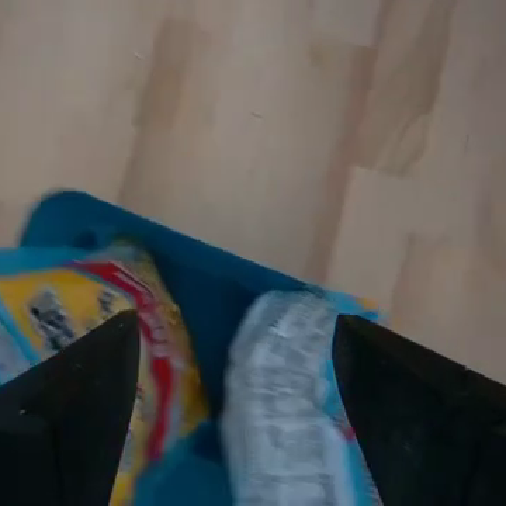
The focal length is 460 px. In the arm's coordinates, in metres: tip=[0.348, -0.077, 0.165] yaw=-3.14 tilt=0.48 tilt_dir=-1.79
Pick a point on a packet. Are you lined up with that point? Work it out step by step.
Packet: at (34, 295)
Going straight down, the gripper lands at: (188, 323)
Offset right in the picture: about -0.071 m
Offset up in the picture: about 0.013 m
Picture right, in the arm's axes = (cos(yaw), sin(yaw)) = (cos(-3.14), sin(-3.14)) = (-1.000, -0.002)
Picture up, in the arm's axes = (-sin(yaw), cos(yaw)) = (0.002, -1.000)
Move = offset right * picture right + offset up * picture up = -0.071 * (-1.000, -0.002) + 0.013 * (0.002, -1.000) = (0.071, -0.013) m
New position = tip + move = (0.348, -0.077) + (0.071, -0.013) = (0.419, -0.090) m
Distance to move = sqrt(0.071^2 + (-0.013)^2) = 0.072 m
Lined up (within 0.02 m)? 0.072 >= 0.02, so no
